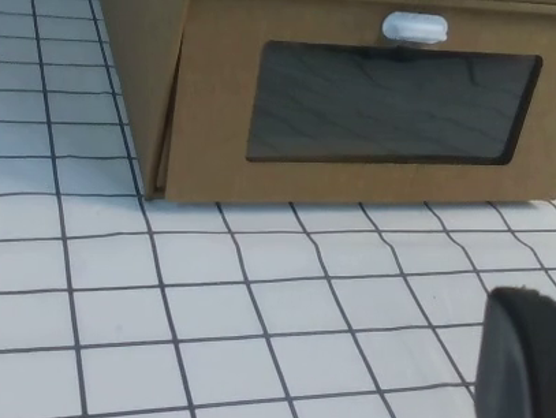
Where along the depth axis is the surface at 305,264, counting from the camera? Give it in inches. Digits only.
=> 18.3
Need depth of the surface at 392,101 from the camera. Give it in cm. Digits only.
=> 48.1
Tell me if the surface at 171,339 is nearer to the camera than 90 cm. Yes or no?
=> Yes.
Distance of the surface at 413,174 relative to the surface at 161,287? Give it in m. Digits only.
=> 0.179
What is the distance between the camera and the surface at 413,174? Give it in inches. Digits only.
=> 20.2
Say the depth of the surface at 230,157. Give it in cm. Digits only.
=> 46.2
